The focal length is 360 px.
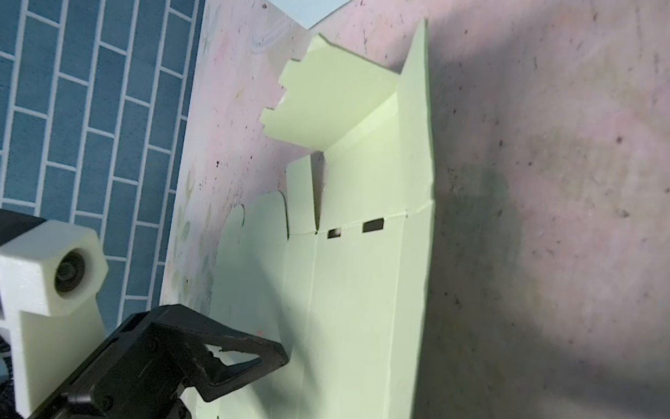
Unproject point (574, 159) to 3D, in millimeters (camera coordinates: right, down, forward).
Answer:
(71, -14, 102)

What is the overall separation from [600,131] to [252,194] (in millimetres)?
282

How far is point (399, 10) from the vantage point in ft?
0.652

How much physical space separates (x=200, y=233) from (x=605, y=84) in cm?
45.8

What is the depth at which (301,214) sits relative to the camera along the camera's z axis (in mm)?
235

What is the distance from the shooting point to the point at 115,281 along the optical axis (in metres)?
0.695

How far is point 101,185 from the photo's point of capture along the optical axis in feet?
2.240

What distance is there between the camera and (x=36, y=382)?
184mm

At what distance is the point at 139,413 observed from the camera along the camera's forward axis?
0.211m

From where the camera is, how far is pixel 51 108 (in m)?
0.651

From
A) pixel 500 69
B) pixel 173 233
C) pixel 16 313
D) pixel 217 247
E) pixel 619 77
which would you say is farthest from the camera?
pixel 173 233

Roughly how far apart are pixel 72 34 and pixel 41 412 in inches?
24.99

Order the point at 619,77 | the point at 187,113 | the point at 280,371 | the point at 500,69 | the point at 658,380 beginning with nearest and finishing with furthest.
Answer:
the point at 658,380 < the point at 619,77 < the point at 500,69 < the point at 280,371 < the point at 187,113

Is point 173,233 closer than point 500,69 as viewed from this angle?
No

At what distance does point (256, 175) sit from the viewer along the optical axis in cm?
34.1

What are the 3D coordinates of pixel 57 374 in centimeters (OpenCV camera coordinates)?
(-13.6, 7.8, 19.4)

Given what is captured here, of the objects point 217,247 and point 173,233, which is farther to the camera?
point 173,233

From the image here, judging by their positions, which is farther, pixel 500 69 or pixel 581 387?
pixel 500 69

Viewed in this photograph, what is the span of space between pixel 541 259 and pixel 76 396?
0.217m

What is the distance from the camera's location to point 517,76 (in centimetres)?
12.6

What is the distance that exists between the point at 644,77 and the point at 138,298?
0.782m

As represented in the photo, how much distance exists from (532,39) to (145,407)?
0.254 meters

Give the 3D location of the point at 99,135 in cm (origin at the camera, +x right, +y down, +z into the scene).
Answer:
(-37.4, -10.4, 68.0)
